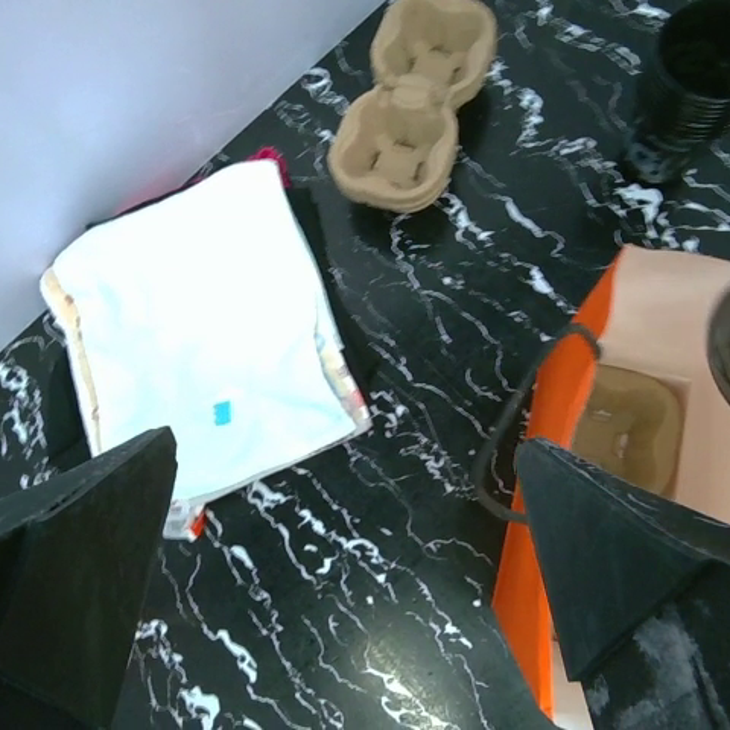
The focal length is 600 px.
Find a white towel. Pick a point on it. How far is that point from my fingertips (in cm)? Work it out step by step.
Where the fingertips would meet: at (347, 447), depth ≈ 14.9 cm
White towel: at (189, 304), depth ≈ 54.6 cm
Forward = object depth - fingertip depth = 54.6 - 14.9 = 39.7 cm
Right of the fingertips ≈ -15.1 cm
Down from the fingertips ≈ -8.0 cm
Straight-line distance = sqrt(forward^2 + right^2 + down^2) = sqrt(39.7^2 + (-15.1)^2 + (-8.0)^2) = 43.2 cm
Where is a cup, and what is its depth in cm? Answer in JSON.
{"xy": [720, 46], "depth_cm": 46.1}
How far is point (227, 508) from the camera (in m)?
0.550
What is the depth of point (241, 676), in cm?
51.4
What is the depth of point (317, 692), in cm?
50.1
